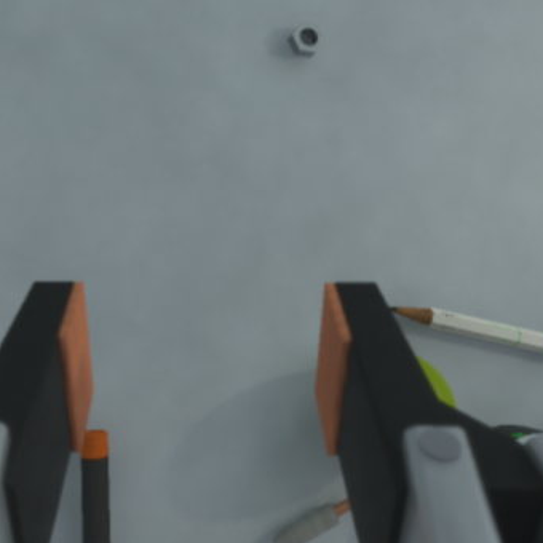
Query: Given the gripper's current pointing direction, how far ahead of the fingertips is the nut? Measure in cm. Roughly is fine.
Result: 28
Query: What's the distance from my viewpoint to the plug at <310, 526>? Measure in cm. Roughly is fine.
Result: 33
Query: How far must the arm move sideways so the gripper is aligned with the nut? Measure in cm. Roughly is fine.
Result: right by 6
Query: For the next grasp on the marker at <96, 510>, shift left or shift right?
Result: left
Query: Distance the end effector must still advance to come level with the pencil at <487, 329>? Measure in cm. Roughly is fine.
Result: 20
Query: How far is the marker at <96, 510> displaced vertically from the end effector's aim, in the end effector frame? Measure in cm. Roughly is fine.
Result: down by 19
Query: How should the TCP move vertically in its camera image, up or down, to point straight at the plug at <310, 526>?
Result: down
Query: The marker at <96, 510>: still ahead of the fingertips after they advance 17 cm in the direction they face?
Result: No
